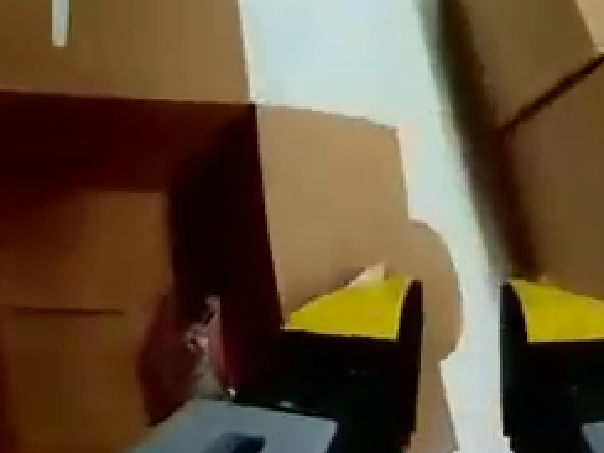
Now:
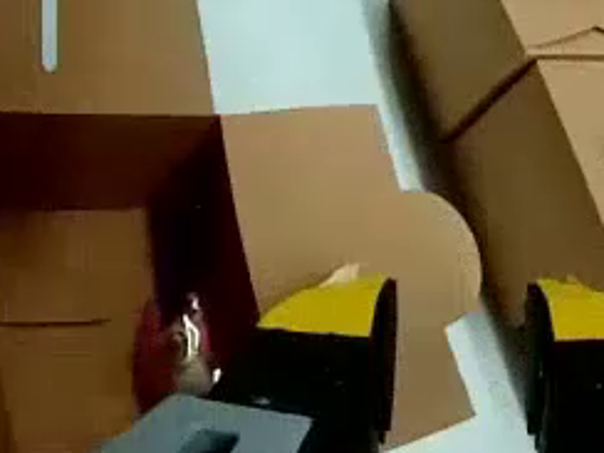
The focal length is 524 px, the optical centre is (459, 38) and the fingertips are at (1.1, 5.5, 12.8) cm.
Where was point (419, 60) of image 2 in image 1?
[474, 46]
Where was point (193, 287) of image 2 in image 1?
[213, 289]
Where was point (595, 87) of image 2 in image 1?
out of view
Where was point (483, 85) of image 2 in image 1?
[545, 78]
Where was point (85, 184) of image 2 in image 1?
[103, 171]
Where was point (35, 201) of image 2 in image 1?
[48, 188]
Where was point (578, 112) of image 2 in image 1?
out of view
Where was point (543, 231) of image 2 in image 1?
[599, 241]
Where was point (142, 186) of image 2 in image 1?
[165, 176]
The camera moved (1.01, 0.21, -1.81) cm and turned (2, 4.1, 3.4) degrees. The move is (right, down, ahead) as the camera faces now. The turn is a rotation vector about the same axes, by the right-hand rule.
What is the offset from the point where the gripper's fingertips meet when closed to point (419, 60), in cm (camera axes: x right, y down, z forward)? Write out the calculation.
Match in image 1: (474, 46)
Lens distortion: small
With the camera's turn undone = (474, 46) rotated by (-2, -4.1, -3.4) degrees = (437, 65)
Shift in x = 437 − 419 = 18 px
Pixels from centre = 437 − 459 = -22 px
Depth = (focal length × move right − pixels from centre × move ahead) / shift = (524 × 1.01 − (-22) × (-1.81)) / 18 = (529.24 − 39.82) / 18 = 489.42 / 18 = 27.2 cm
Right of the camera = (x − centre x) × depth / focal length = (419 − 459) × 27.2 / 524 = -2.1 cm
Down from the camera = (y − centre y) × depth / focal length = (60 − 38) × 27.2 / 524 = 1.1 cm
Offset = (right, down, depth) − fingertips = (-2.1, 1.1, 27.2) − (1.1, 5.5, 12.8) = (-3.2, -4.4, 14.4) cm
Is that point where the fingertips would close? no
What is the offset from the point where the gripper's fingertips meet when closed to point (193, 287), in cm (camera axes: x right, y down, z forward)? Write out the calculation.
Match in image 1: (213, 289)
Lens distortion: large, but it mostly cancels out here
With the camera's turn undone = (213, 289) rotated by (-2, -4.1, -3.4) degrees = (177, 338)
Shift in y = 338 − 287 = 51 px
Pixels from centre = 338 − 38 = 300 px
Depth = (focal length × move down − pixels from centre × move ahead) / shift = (524 × 0.21 − 300 × (-1.81)) / 51 = (110.04 − (-543)) / 51 = 653.04 / 51 = 12.8 cm
Right of the camera ≈ -7.9 cm
Down from the camera ≈ 7.4 cm
Offset = (right, down, depth) − fingertips = (-7.9, 7.4, 12.8) − (1.1, 5.5, 12.8) = (-9.0, 1.9, 0.0) cm
Is that point where the fingertips would close? no
